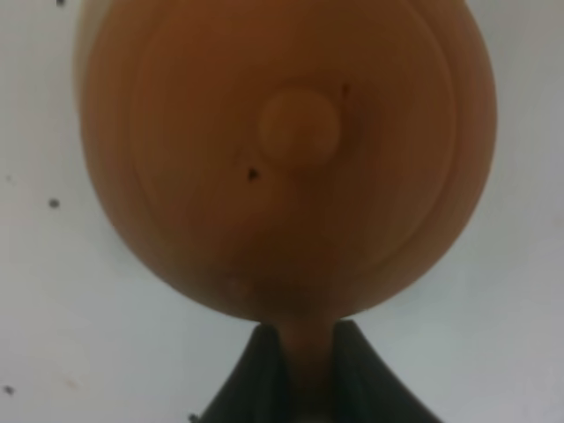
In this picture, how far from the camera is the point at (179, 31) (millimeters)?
Measured from the camera, the point at (179, 31) is 148mm away.
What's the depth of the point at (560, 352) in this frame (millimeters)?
The point at (560, 352) sits 176mm from the camera.
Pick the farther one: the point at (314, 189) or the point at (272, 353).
Comparing the point at (272, 353) and the point at (314, 189), the more distant object is the point at (314, 189).
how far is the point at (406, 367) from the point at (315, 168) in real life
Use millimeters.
The estimated distance from the point at (406, 367) to the point at (315, 168) is 74mm.
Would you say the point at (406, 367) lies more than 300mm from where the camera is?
No.
